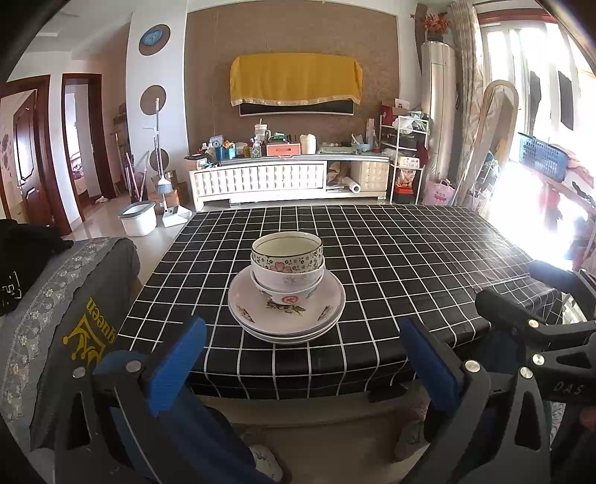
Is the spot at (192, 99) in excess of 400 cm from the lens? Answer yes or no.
no
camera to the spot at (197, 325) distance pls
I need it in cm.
9.7
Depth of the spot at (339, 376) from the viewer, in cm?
29.5
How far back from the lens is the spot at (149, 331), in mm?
322
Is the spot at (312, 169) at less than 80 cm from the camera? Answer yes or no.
no
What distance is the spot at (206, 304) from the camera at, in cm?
39.2
